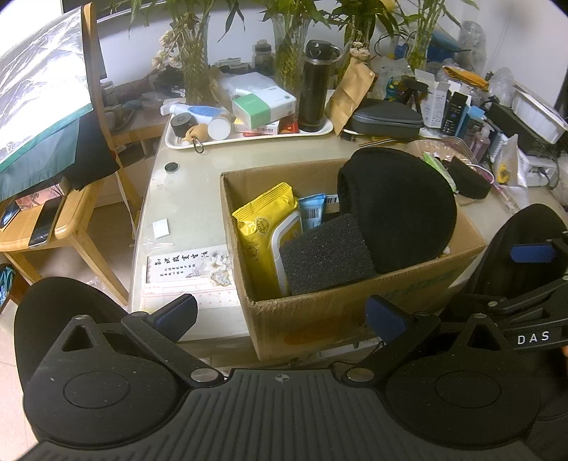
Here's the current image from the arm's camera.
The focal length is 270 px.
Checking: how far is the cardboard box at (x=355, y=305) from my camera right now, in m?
0.22 metres
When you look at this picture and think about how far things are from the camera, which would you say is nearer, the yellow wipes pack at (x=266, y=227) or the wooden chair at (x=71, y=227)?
the yellow wipes pack
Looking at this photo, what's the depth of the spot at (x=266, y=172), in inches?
11 inches
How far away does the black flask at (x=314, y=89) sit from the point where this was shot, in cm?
56 centimetres
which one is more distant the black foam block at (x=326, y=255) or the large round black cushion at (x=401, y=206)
the large round black cushion
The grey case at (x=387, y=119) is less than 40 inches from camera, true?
yes
